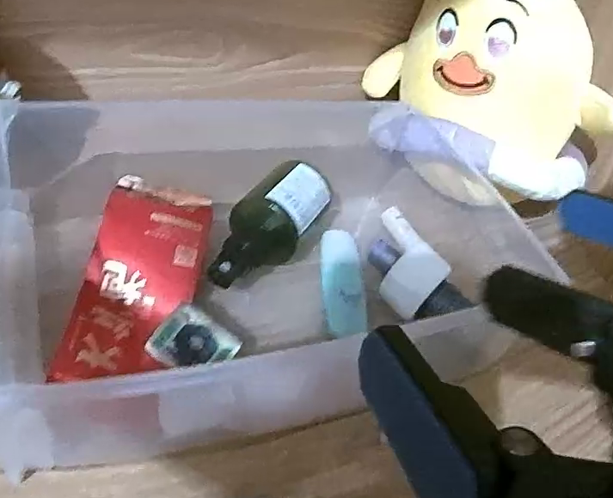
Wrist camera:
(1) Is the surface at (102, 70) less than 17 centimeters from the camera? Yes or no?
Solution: No.
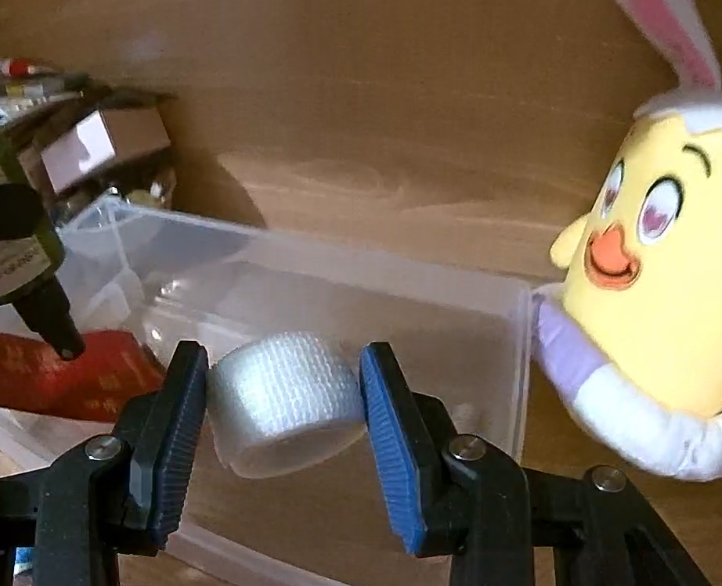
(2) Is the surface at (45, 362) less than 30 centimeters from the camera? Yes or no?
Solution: Yes.
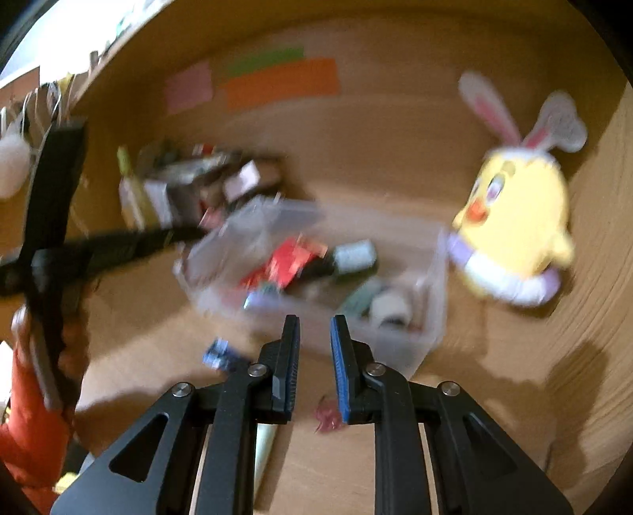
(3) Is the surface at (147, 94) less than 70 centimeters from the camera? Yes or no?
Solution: Yes.
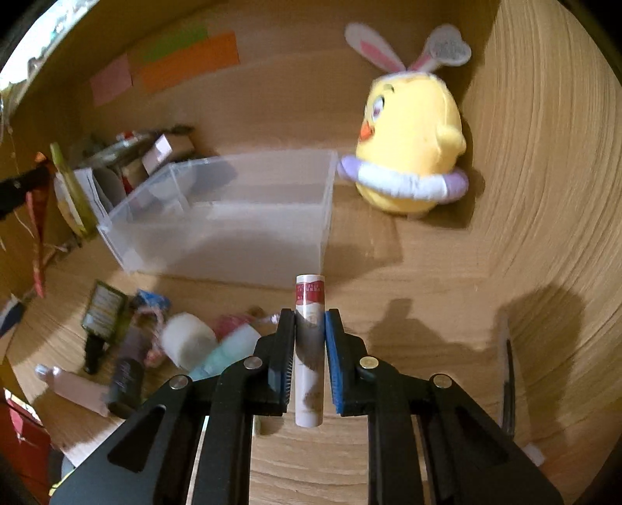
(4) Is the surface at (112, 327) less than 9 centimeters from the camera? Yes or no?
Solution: No.
